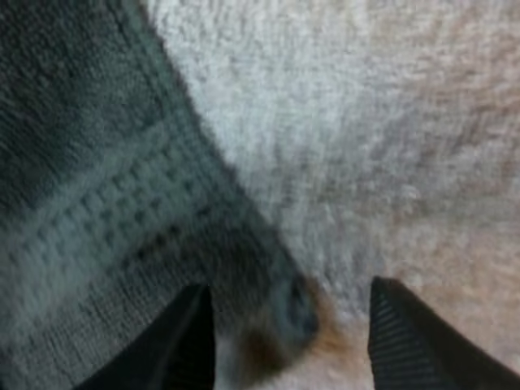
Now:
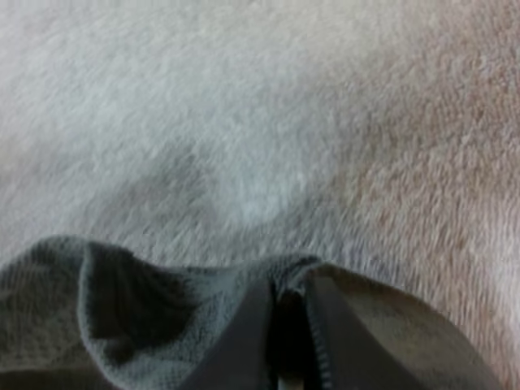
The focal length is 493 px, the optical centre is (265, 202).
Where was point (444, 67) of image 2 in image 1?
out of view
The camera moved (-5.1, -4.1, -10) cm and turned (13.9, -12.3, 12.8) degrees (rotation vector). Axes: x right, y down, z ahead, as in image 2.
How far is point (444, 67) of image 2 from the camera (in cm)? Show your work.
In image 1: out of view, so can't triangulate
Depth: about 20.4 cm
